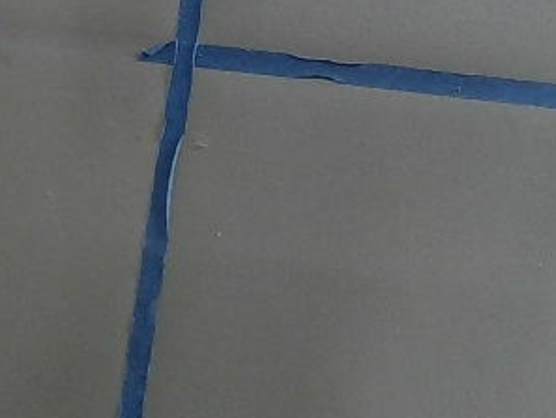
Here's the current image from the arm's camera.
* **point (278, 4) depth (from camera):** 14.0 inches
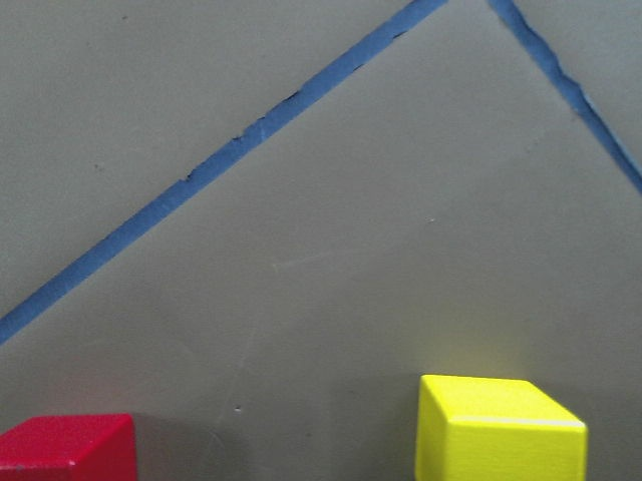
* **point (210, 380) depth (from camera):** 8.3 inches
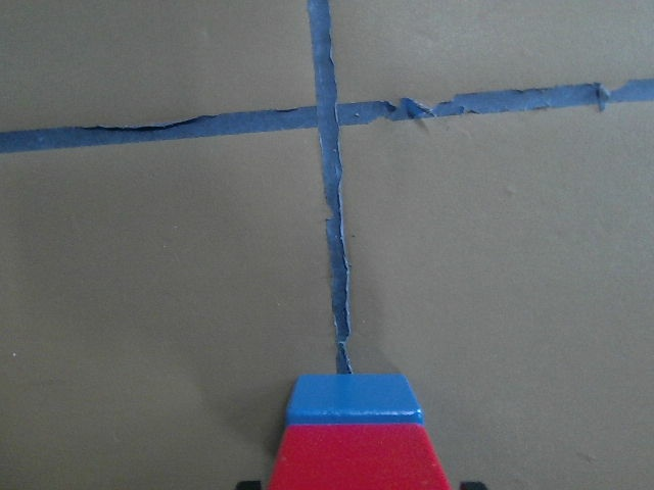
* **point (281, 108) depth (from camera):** 8.7 inches
